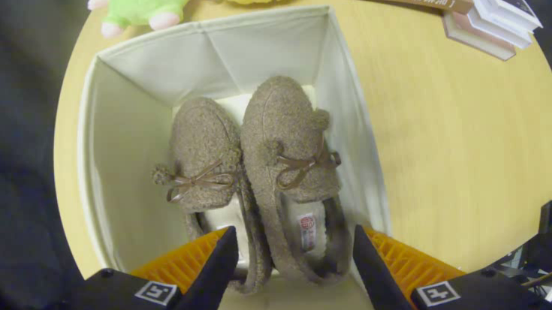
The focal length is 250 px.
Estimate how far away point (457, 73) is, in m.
0.350
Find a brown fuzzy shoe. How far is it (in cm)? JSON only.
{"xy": [291, 163], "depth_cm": 17.7}
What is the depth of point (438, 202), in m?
0.312
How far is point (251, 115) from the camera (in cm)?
20.2
